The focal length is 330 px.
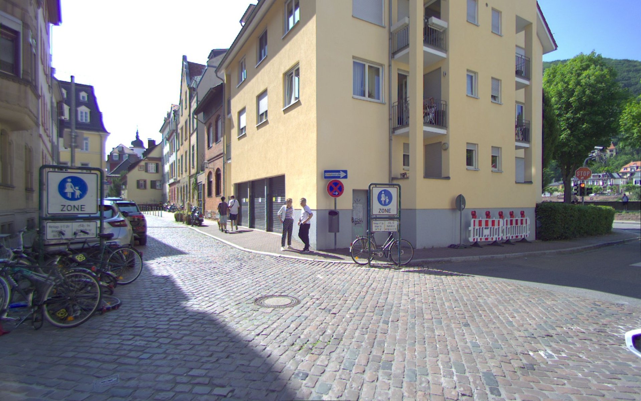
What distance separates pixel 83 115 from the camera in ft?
126

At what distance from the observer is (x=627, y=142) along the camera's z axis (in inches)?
1263

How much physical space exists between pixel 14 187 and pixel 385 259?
14940mm

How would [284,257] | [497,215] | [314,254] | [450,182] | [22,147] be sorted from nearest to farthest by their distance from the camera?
[284,257] < [314,254] < [450,182] < [497,215] < [22,147]

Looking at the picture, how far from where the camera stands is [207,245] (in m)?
11.3

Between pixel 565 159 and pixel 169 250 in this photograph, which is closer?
pixel 169 250

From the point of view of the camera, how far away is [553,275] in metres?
7.46

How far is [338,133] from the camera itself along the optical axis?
11350mm

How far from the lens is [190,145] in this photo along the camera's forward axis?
33253 mm

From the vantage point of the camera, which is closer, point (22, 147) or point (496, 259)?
point (496, 259)

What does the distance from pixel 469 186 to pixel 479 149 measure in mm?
1563

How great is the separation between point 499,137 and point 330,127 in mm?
7894

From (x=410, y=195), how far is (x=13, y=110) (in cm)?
1390

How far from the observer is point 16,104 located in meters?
11.2

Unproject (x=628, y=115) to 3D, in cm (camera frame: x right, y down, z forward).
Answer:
(2958, -815, 3183)

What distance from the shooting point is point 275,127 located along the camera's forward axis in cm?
1372

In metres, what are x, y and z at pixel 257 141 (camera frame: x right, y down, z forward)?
(-3.07, -2.80, 15.54)

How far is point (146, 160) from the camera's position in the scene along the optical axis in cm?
5828

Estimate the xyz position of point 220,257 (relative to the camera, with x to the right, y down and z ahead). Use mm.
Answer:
(-2782, 1414, 8893)

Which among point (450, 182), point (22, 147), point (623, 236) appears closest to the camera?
point (450, 182)

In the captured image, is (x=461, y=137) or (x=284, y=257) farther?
(x=461, y=137)

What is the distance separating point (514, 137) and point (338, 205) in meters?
9.37

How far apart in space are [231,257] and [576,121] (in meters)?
41.1
